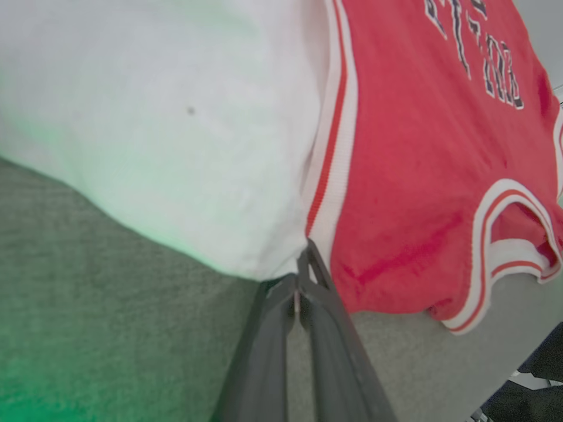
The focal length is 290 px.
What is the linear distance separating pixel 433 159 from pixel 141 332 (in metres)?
0.14

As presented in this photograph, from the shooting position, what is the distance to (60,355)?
6.8cm

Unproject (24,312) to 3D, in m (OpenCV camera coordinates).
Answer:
(-0.057, 0.023, 0.065)

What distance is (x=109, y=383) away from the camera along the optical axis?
0.07 meters

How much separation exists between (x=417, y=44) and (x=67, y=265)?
179 mm

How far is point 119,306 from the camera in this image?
0.07 meters

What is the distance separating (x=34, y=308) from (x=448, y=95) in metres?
0.20

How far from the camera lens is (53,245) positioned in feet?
0.22

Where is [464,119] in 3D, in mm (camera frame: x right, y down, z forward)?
(114, -57, 172)

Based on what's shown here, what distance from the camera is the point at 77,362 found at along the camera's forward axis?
7.0cm

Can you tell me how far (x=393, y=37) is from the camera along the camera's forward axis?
131 mm

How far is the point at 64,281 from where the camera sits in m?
0.07

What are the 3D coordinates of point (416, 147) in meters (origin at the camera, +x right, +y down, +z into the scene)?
(0.062, -0.029, 0.131)

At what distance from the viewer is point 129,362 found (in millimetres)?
75

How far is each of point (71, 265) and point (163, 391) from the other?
0.04m

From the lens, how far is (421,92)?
139mm
